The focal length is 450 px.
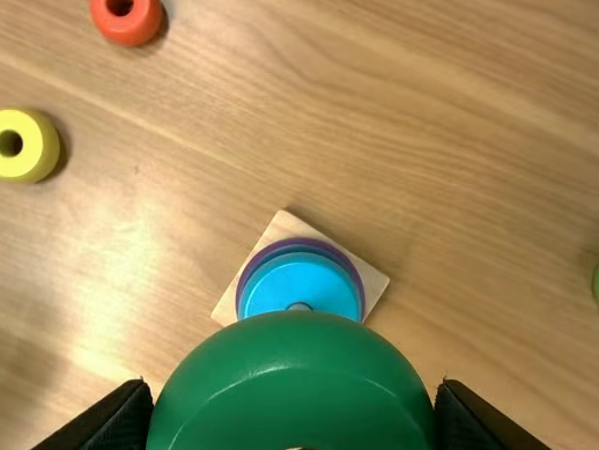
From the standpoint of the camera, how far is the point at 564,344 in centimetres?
30.4

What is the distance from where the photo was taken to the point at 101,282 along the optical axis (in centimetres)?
30.0

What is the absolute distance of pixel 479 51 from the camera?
30.0 cm

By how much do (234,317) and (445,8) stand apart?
243mm

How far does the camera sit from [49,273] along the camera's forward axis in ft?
0.983

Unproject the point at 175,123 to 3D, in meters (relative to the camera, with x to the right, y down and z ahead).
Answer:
(-0.083, -0.067, 0.299)

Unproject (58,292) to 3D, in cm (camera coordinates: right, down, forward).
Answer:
(-16.4, 4.6, 30.0)

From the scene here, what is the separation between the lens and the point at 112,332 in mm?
301

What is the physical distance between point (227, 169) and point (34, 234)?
0.454ft

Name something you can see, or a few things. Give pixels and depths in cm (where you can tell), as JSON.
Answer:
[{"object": "table", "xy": [485, 169], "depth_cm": 30.1}, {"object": "light blue ring", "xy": [303, 282]}]

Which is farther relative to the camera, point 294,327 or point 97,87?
point 97,87

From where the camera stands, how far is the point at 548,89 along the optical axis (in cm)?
30.1

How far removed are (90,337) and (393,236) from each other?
217mm

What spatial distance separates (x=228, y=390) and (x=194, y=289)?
234mm

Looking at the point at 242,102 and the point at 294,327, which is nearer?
the point at 294,327

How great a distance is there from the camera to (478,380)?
0.304 metres

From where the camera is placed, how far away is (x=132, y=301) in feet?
0.986
